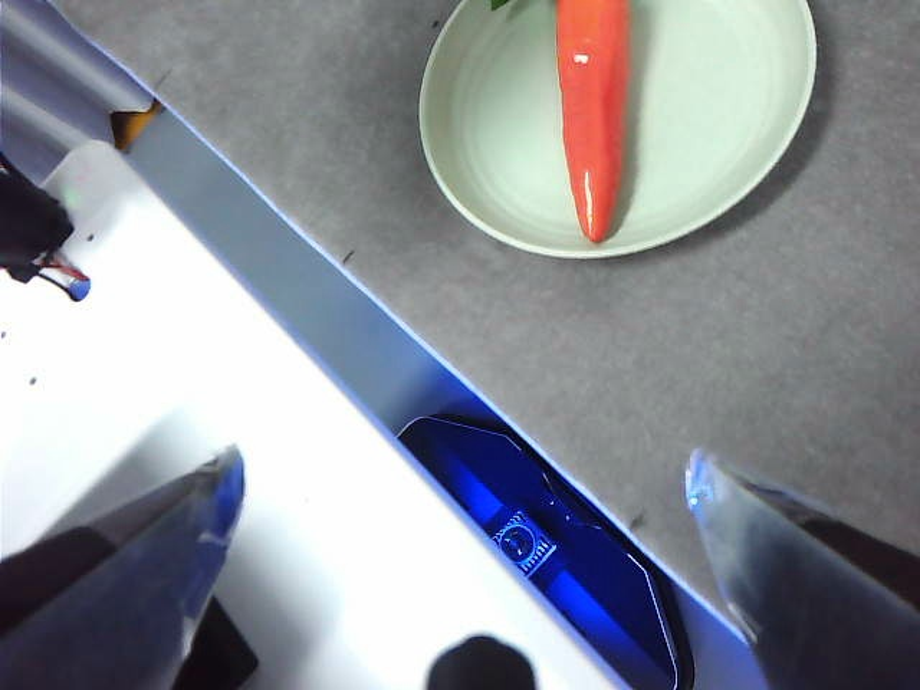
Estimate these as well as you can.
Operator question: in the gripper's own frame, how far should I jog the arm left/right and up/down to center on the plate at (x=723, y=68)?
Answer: It's 130 mm to the right and 83 mm up in the gripper's frame.
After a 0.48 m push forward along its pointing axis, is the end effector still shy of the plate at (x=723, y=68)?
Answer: No.
